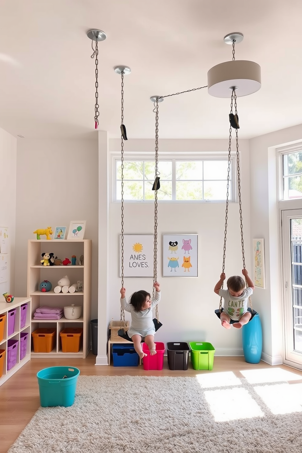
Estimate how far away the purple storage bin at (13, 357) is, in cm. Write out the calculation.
Opposite edges: (11, 339), (10, 369)
Physical size ≈ 36.4 cm
Size in the image = √((11 - 10)² + (369 - 339)²) = 30 px
Focal length ≈ 360 px
Distance from the camera = focal length · physical size / size in the image = 360 · 36.4 / 30 = 436.8 cm
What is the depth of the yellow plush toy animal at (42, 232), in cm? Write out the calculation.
Opposite edges: (33, 233), (51, 229)
Physical size ≈ 25.4 cm
Size in the image = √((51 - 33)² + (233 - 229)²) = 18 px
Distance from the camera = focal length · physical size / size in the image = 360 · 25.4 / 18 = 508.0 cm
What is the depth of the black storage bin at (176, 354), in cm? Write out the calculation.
Opposite edges: (178, 342), (178, 370)
Physical size ≈ 34.5 cm
Size in the image = 370 - 342 = 28 px
Distance from the camera = focal length · physical size / size in the image = 360 · 34.5 / 28 = 443.6 cm
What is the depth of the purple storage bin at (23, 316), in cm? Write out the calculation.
Opposite edges: (24, 303), (22, 328)
Physical size ≈ 31.6 cm
Size in the image = √((24 - 22)² + (328 - 303)²) = 25 px
Distance from the camera = focal length · physical size / size in the image = 360 · 31.6 / 25 = 455.0 cm
